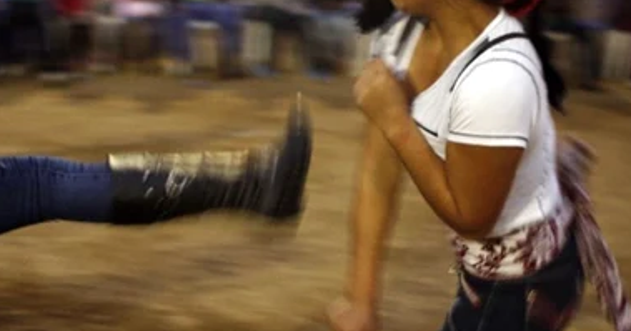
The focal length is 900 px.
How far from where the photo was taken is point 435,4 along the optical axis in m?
1.71

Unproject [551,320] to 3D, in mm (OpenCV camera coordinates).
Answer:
(451, 296, 1773)

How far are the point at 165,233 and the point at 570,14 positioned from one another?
5.69m

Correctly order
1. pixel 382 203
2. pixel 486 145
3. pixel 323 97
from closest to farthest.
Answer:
pixel 486 145, pixel 382 203, pixel 323 97

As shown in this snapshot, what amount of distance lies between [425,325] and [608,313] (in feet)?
6.26

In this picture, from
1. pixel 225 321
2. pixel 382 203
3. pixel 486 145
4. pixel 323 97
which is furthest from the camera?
pixel 323 97

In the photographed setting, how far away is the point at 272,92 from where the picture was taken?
8372 mm

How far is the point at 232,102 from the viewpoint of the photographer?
26.0ft

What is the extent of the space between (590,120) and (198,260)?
182 inches

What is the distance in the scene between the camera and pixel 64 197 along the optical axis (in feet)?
5.74

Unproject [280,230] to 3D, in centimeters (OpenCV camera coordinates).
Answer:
(-19, 34, 474)

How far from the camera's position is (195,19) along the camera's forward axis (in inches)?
351

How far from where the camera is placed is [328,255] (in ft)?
15.0

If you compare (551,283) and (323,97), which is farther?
(323,97)

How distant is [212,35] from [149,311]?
5504 mm

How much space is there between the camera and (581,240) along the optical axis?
1.86 m

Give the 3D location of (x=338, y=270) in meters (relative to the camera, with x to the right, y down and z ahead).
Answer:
(0.11, 0.51, 4.41)

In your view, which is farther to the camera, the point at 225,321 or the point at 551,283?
the point at 225,321

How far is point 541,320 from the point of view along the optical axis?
69.2 inches

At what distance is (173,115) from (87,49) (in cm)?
179

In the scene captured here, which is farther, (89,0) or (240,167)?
(89,0)

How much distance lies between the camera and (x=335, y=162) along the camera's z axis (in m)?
6.29

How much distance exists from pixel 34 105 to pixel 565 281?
20.7 feet
